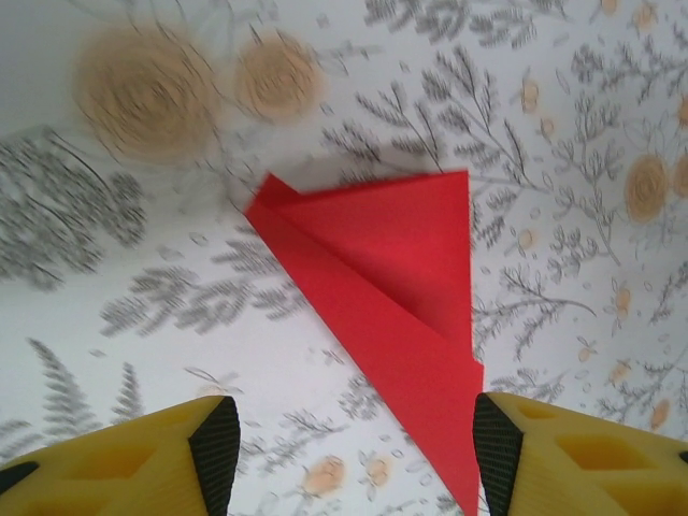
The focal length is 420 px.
Query: How far must the fingertips go to be at the red paper seen at column 398, row 290?
Result: Approximately 7.8 cm.
